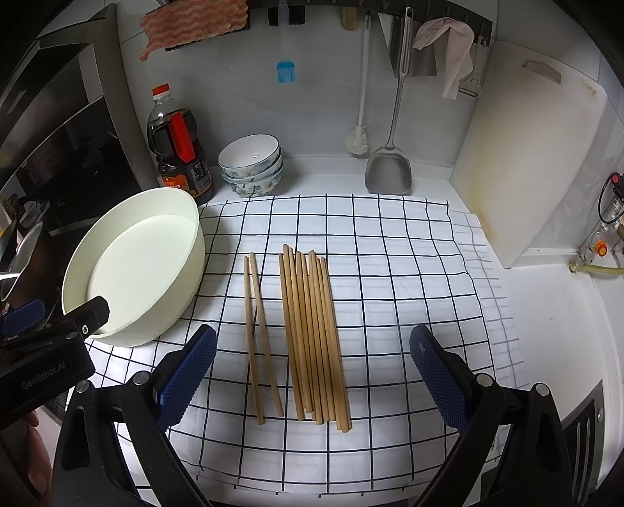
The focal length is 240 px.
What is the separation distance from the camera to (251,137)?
1.340 feet

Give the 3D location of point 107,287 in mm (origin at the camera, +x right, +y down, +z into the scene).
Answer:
(-349, 37, 293)

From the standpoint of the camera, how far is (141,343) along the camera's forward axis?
0.250 metres

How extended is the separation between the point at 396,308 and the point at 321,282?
11.0cm

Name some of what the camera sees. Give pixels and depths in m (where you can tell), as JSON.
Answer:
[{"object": "round cream tray", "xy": [136, 268], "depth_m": 0.317}, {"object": "cutting board", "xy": [523, 155]}, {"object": "spatula", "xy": [390, 167], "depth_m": 0.399}, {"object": "soy sauce bottle", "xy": [179, 148], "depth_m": 0.335}, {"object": "checked cloth", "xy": [390, 273], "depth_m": 0.343}]

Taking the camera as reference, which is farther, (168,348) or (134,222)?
(134,222)

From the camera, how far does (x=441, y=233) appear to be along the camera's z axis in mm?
388

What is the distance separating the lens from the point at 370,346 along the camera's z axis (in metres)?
0.279

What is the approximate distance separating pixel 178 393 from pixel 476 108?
23.77 inches

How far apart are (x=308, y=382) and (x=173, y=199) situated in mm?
366

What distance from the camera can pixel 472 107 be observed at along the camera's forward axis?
342mm

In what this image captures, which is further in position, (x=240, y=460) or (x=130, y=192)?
(x=130, y=192)

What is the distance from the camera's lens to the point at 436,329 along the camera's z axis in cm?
28.8

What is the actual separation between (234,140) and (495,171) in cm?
52.6

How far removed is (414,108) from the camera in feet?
1.225

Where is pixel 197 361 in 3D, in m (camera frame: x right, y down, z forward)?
(-0.049, 0.041, 0.088)

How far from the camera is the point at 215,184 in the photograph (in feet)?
1.586

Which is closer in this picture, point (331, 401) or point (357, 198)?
point (331, 401)
